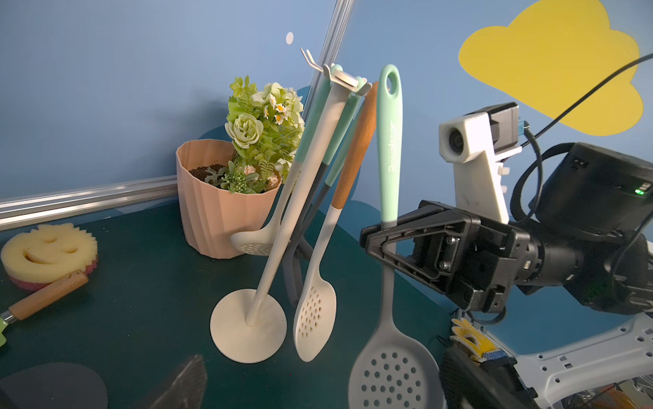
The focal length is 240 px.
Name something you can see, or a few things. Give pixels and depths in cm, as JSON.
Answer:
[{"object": "skimmer", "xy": [389, 156], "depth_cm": 18.9}, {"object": "rack", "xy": [242, 340], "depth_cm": 38.8}]

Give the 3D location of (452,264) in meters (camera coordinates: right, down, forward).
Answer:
(0.106, 0.047, 0.198)

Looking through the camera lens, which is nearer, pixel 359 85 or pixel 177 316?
pixel 359 85

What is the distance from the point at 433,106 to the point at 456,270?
21.40 inches

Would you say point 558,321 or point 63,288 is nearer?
point 63,288

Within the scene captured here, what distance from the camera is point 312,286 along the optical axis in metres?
0.323

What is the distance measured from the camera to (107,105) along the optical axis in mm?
387

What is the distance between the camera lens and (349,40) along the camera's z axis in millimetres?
698

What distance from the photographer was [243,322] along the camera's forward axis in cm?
41.3

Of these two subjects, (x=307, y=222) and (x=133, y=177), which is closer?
(x=307, y=222)

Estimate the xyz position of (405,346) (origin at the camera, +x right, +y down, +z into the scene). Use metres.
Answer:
(0.083, 0.140, 0.242)

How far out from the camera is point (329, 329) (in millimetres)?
373

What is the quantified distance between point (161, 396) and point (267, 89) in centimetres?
45.2

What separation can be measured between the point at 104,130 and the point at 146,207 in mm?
170

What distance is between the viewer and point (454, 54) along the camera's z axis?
1.942ft

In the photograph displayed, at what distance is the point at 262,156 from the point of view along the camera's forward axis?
406 mm

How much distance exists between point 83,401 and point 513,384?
2.082 ft

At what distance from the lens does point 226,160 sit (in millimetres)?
538
